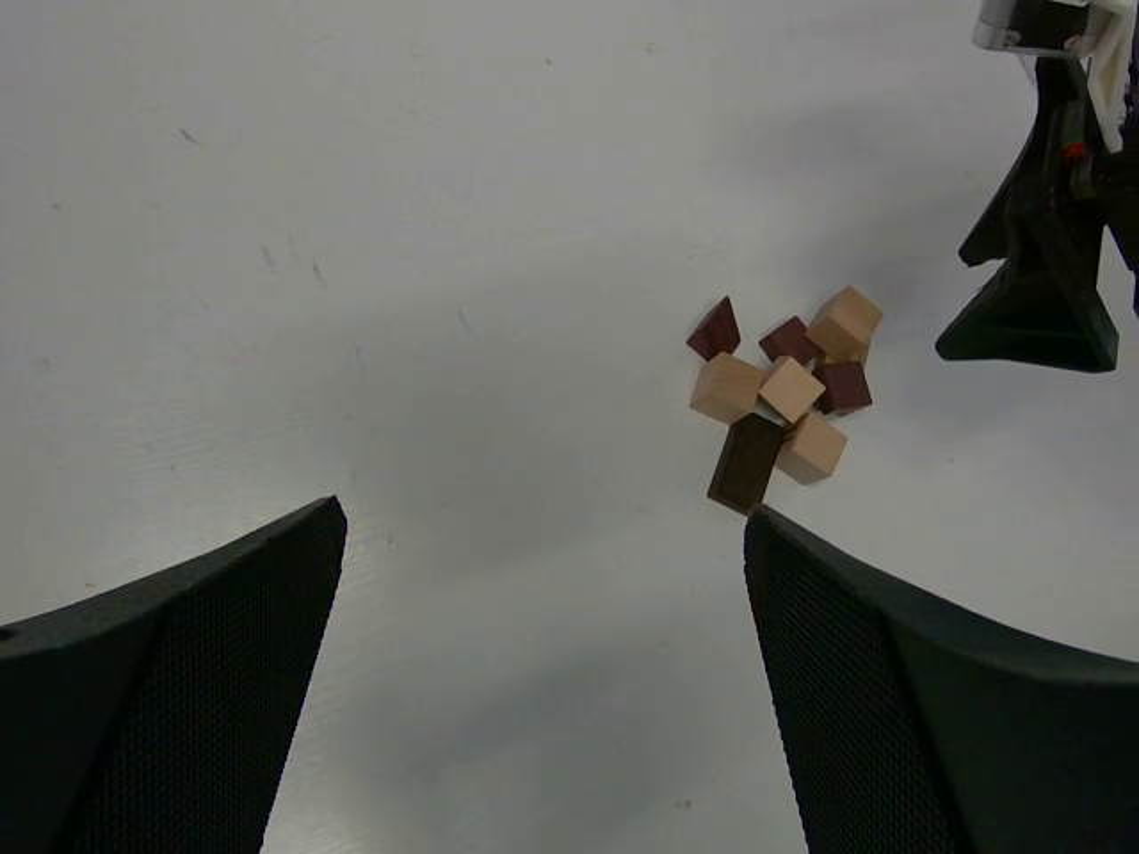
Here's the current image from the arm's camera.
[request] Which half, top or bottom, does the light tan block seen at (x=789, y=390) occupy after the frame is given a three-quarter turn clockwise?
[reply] Top.
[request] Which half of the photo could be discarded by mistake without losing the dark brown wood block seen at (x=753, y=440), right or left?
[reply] Left.
